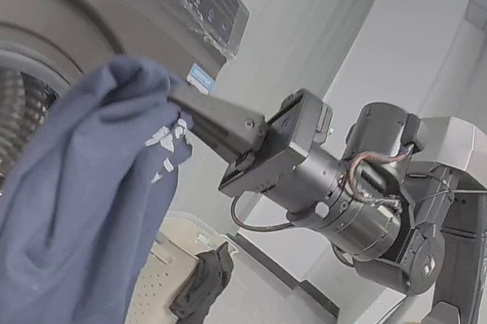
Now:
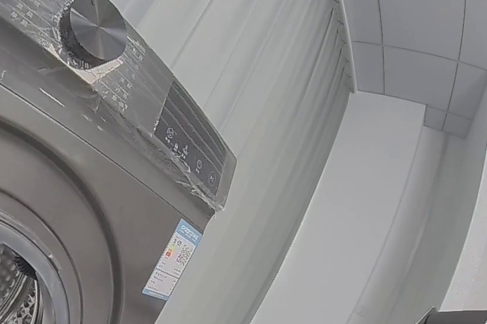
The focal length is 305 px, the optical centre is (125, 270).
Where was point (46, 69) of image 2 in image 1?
out of view
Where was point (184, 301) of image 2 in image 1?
[198, 163]
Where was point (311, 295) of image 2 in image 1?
hidden
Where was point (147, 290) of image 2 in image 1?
hidden
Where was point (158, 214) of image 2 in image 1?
[172, 54]
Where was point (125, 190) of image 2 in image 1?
[142, 33]
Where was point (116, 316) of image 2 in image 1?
hidden
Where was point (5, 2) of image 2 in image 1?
out of view
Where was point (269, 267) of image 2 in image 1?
hidden
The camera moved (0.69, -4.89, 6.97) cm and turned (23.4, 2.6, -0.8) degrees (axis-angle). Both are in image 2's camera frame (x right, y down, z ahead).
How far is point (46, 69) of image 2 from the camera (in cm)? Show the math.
Match in image 1: out of view, so can't triangulate
Depth by eye ≈ 20.4 cm
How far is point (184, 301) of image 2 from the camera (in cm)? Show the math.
Match in image 1: (198, 163)
Lens distortion: small
With the camera's turn undone = (198, 163) rotated by (-23.4, -2.6, 0.8) degrees = (180, 293)
Disparity in y = 293 - 301 = -8 px, too small to triangulate
Depth by eye ≈ 154.7 cm
